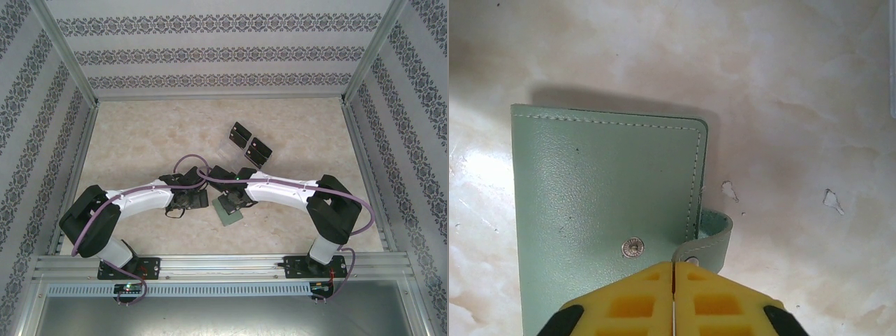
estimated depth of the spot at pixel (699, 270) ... 0.082 m
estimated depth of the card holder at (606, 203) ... 0.106 m
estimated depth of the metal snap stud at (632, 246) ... 0.112 m
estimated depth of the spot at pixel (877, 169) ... 0.132 m
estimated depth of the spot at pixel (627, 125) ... 0.102 m
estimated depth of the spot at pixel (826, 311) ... 0.150 m
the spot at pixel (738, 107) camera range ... 0.120 m
